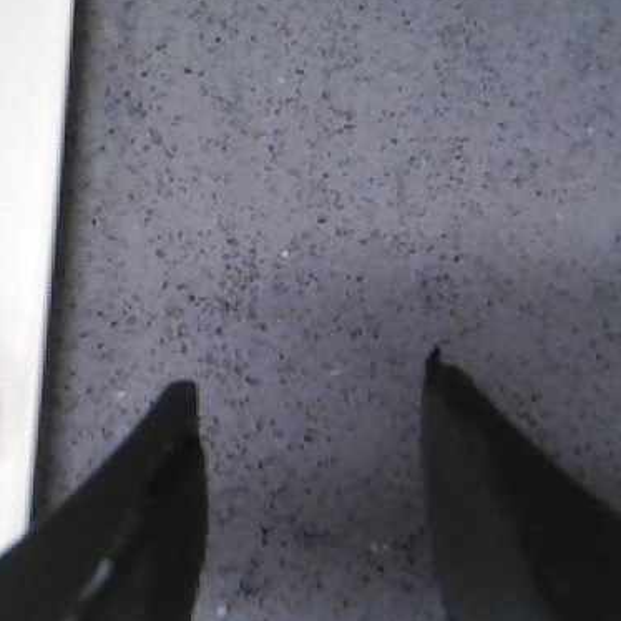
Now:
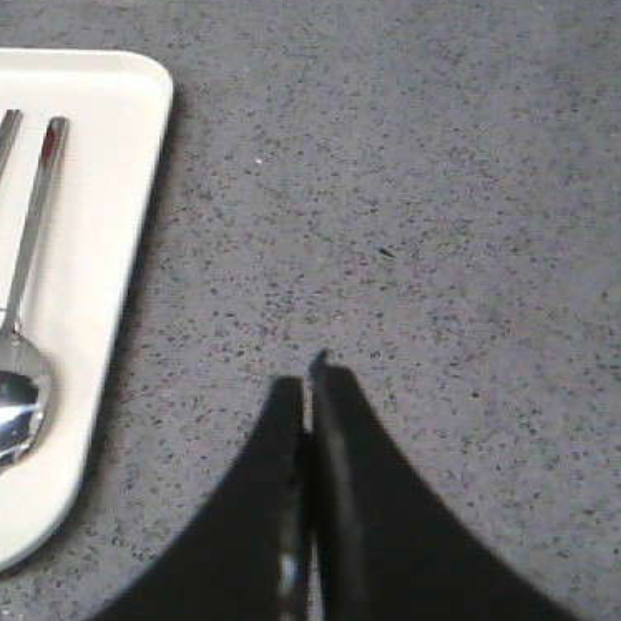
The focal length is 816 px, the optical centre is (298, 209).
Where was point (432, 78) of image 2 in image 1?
out of view
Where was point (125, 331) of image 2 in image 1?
[57, 315]
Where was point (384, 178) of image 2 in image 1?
[361, 76]
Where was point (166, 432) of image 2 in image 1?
hidden
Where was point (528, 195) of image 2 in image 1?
[535, 96]
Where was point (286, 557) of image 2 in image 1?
on the gripper
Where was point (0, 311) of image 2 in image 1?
out of view
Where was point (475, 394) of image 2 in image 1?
hidden
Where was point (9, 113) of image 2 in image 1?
out of view
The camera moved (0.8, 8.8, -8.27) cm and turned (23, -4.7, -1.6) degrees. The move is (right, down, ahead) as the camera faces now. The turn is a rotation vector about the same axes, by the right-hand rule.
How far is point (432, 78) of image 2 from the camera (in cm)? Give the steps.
Same point in image 1: out of view, so can't triangulate
Depth ≈ 43.1 cm
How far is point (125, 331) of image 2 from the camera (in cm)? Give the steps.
Same point in image 1: (57, 315)
Lens distortion: small
With the camera's turn undone = (57, 315) rotated by (-23, 4.7, 1.6) degrees = (92, 673)
Disparity in y = 673 − 331 = 342 px
Pixels from centre = 673 − 209 = 464 px
Depth = (focal length × move down − pixels from centre × move ahead) / disparity = (816 × 8.8 − 464 × (-8.27)) / 342 = (7180.8 − (-3837.28)) / 342 = 11018.08 / 342 = 32.2 cm
